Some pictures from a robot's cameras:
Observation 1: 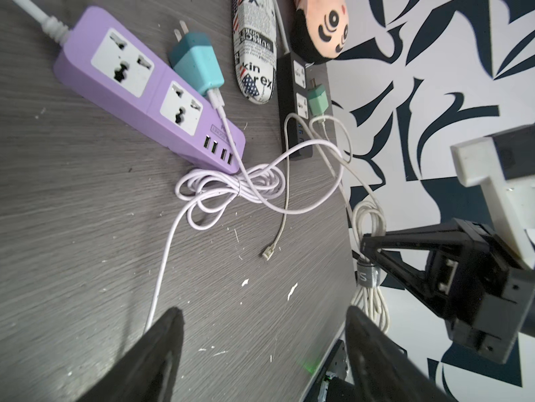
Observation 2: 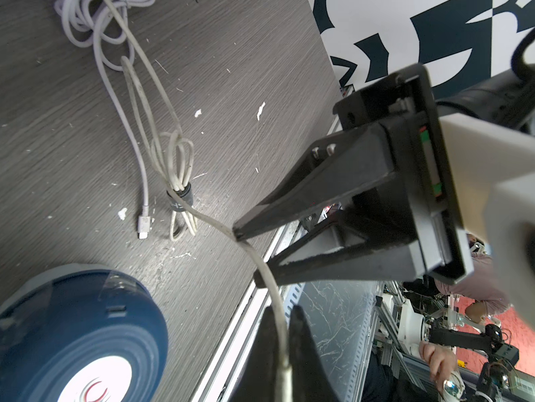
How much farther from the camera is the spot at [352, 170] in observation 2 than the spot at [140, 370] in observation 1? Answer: 0.022 m
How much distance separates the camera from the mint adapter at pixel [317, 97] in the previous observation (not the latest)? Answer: 0.421 m
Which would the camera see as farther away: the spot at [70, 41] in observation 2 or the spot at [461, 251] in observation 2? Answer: The spot at [70, 41] in observation 2
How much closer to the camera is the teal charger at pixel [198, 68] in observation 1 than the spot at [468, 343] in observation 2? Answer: 0.509 m
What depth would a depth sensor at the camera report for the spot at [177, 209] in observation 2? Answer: 0.250 m
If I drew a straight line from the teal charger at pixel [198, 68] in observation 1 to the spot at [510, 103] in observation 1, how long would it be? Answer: 0.576 m
